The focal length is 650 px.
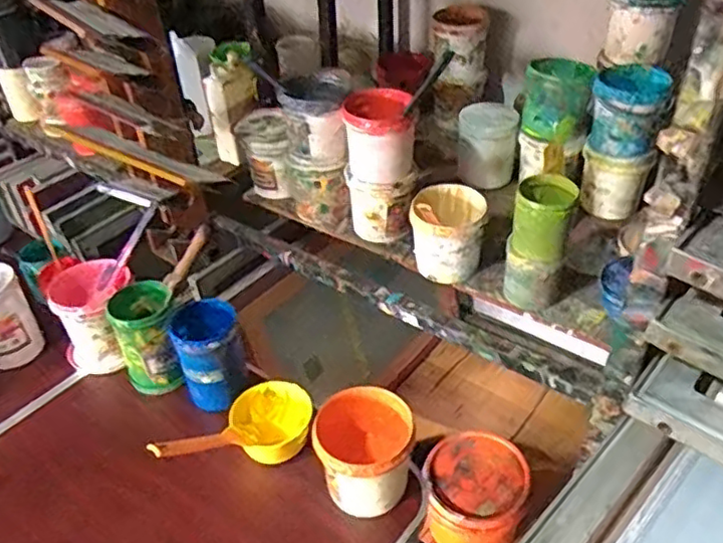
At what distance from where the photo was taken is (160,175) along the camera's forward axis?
1119 mm

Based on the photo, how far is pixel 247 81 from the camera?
130.7 cm

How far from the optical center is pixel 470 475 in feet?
4.333

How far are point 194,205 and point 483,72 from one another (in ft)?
2.211

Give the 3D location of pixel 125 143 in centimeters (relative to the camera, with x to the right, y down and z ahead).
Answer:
(-39.4, -21.4, 110.2)

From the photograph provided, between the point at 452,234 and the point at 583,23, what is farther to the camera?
the point at 583,23

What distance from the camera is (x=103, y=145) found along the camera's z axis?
3.748ft

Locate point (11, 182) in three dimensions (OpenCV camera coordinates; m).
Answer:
(-0.808, -0.205, 1.539)

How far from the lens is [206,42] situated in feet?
4.612

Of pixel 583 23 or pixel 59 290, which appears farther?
pixel 583 23

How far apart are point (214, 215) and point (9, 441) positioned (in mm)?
501

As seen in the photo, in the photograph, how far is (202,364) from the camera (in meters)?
0.933

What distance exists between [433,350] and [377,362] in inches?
6.96

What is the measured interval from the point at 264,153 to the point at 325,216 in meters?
0.170

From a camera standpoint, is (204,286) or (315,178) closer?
(315,178)

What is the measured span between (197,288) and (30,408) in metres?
0.380

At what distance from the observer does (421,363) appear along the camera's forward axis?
175.6cm

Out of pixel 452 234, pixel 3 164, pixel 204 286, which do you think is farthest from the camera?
pixel 3 164

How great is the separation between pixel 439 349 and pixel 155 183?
0.933 m

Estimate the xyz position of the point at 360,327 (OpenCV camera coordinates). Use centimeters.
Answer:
(-0.1, 13.7, 159.7)

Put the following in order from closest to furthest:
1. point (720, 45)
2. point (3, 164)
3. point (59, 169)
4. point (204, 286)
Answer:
point (720, 45)
point (204, 286)
point (59, 169)
point (3, 164)

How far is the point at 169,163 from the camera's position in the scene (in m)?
1.138

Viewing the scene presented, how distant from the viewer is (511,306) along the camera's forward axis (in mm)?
1029
